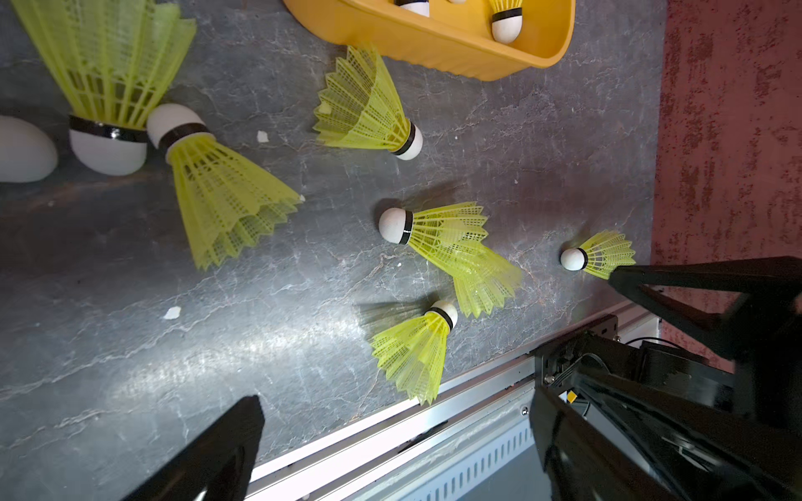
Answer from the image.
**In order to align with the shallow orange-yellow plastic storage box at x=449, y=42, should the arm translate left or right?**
right

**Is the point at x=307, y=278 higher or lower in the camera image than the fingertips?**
higher

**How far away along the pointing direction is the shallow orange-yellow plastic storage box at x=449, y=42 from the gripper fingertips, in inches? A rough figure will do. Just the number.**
6

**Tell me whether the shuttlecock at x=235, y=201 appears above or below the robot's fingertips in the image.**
above

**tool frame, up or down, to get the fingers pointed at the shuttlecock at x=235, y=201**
up

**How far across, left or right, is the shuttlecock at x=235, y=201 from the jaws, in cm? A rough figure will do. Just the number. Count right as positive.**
-8

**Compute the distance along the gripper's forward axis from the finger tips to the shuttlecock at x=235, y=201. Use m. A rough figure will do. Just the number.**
0.07

